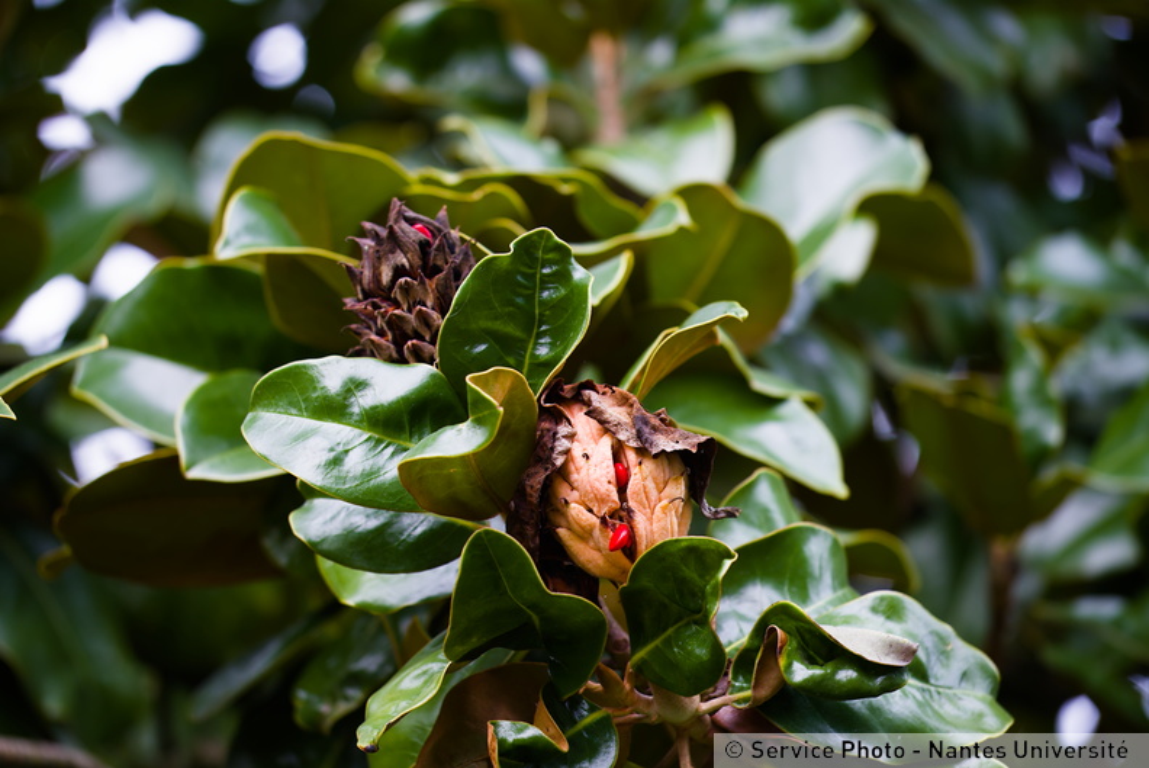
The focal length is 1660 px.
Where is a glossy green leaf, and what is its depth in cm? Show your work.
Location: (916, 703)
Opposite edges: (759, 709), (997, 674)
Apparent size = √((997 − 759)² + (709 − 674)²) = 241 px
Real size ≈ 9.1 cm
Depth = focal length × real size / apparent size = 1660 × 9.1 / 241 = 62.7 cm
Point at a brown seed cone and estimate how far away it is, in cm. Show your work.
Location: (594, 492)
Opposite edges: (538, 565), (663, 411)
Apparent size = √((663 − 538)² + (565 − 411)²) = 198 px
Real size ≈ 7.2 cm
Depth = focal length × real size / apparent size = 1660 × 7.2 / 198 = 60.4 cm
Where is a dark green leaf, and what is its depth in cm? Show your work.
Location: (177, 341)
Opposite edges: (84, 399), (261, 292)
Apparent size = √((261 − 84)² + (399 − 292)²) = 207 px
Real size ≈ 9.5 cm
Depth = focal length × real size / apparent size = 1660 × 9.5 / 207 = 76.2 cm
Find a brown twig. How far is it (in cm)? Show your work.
Location: (608, 86)
Opposite edges: (604, 29), (612, 143)
Apparent size = √((612 − 604)² + (143 − 29)²) = 114 px
Real size ≈ 7.9 cm
Depth = focal length × real size / apparent size = 1660 × 7.9 / 114 = 115.0 cm
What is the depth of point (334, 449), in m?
0.603
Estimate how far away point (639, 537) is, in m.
0.606
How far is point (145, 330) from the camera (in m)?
0.754
